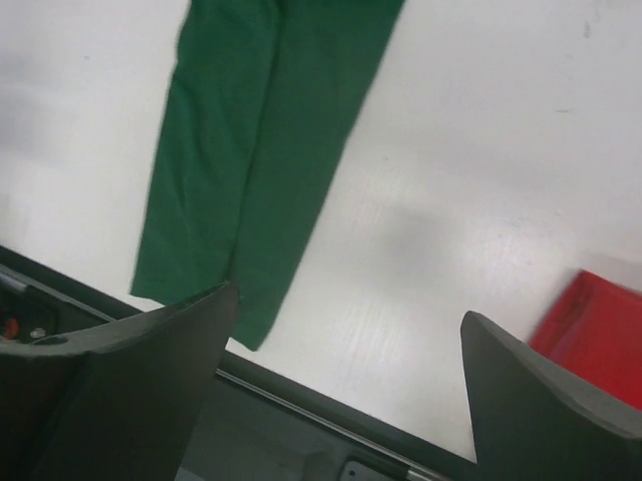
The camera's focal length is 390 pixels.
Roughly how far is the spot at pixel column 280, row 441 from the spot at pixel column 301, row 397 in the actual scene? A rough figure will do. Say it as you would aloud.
Six centimetres.
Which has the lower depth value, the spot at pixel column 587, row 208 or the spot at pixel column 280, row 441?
The spot at pixel column 587, row 208.
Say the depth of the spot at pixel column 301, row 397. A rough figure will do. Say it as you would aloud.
Forty-two centimetres.
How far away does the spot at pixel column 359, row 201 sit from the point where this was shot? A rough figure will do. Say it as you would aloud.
Thirty-nine centimetres.
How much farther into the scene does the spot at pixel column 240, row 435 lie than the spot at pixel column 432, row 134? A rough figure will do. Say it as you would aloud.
Seven centimetres.
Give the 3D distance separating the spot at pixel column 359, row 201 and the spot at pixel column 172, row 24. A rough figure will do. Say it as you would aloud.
Twenty-six centimetres.
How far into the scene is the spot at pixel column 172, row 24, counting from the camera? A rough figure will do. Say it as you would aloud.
Thirty-nine centimetres.
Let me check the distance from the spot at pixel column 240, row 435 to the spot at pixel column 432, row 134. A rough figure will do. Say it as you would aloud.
Thirty-eight centimetres.
